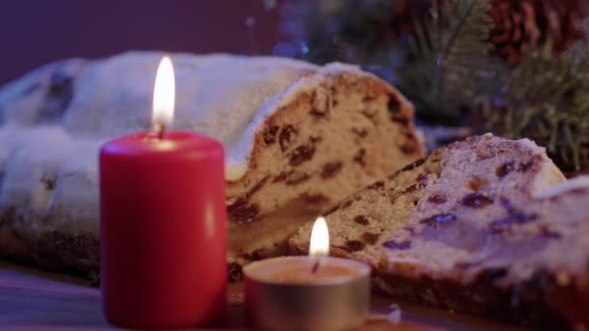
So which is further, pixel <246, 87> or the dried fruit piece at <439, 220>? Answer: Pixel <246, 87>
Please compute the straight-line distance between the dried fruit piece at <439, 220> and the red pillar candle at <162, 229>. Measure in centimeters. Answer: Roughly 9.9 centimeters
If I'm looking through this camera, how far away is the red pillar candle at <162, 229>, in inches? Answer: Roughly 13.0 inches
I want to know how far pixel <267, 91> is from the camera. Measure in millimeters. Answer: Roughly 429 millimeters
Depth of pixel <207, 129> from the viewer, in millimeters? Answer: Roughly 428 millimeters
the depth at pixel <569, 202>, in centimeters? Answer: Roughly 33.4 centimeters
